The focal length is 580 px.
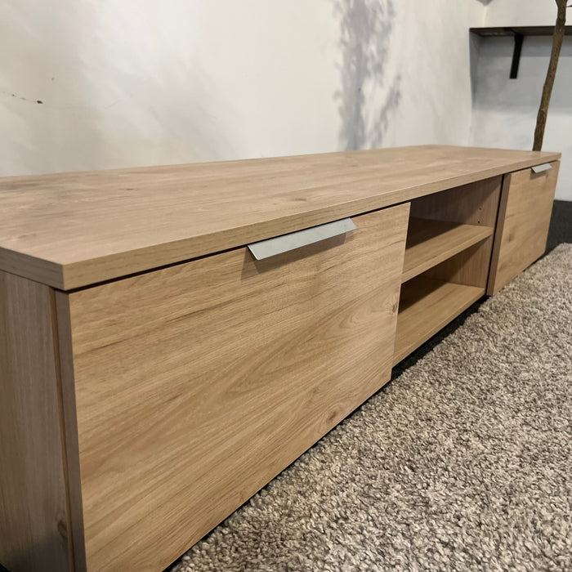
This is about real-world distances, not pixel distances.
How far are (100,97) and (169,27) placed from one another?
306mm

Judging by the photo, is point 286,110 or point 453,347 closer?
point 453,347

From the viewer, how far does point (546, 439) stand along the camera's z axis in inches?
42.6

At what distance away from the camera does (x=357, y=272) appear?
0.99m

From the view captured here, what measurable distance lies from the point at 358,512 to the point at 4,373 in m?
0.55

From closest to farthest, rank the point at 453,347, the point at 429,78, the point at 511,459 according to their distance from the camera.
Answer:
the point at 511,459 → the point at 453,347 → the point at 429,78

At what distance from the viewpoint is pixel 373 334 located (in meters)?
1.11

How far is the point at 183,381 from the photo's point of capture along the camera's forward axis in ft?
2.22

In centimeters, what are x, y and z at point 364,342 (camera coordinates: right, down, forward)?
(15, 11, 108)

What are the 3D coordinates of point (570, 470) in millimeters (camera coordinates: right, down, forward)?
(488, 316, 990)

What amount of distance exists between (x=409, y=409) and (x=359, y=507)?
0.33m

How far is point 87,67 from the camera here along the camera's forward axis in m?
1.32

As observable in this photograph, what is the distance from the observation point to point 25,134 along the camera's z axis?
4.05 ft

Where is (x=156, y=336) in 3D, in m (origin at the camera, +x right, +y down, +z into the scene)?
(-0.14, 0.05, 0.63)

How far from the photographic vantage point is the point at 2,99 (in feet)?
3.88

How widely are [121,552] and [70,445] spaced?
0.16 m

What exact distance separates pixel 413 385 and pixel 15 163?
0.98 meters

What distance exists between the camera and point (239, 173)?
125 centimetres

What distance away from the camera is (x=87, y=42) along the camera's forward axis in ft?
4.30

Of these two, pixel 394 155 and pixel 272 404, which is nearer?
pixel 272 404

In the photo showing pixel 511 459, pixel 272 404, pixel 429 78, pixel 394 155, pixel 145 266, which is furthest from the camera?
pixel 429 78

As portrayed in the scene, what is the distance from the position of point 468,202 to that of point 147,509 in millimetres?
1420

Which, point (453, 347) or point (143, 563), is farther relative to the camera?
point (453, 347)
